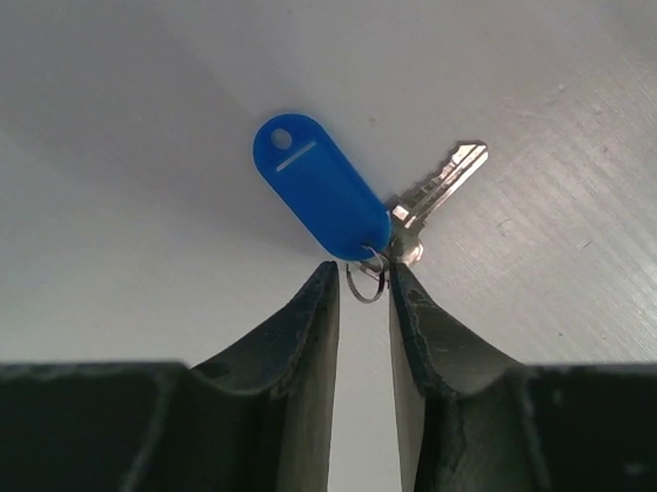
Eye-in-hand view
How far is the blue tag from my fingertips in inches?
1.4 inches
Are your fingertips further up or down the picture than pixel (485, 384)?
up
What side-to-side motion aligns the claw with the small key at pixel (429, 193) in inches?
right: 0.8 inches
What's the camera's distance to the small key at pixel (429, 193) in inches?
5.8 inches
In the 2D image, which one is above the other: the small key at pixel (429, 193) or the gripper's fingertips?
the small key at pixel (429, 193)
